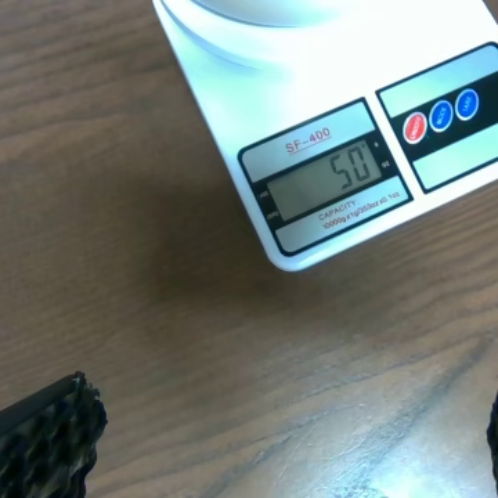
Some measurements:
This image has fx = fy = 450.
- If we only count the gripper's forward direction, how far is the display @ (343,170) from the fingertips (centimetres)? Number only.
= 13.6
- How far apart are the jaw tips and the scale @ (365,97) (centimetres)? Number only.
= 16.4
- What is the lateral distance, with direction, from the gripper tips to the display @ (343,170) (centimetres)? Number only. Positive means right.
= +2.1
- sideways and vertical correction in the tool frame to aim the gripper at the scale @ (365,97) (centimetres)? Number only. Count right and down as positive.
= +3.2, -4.3
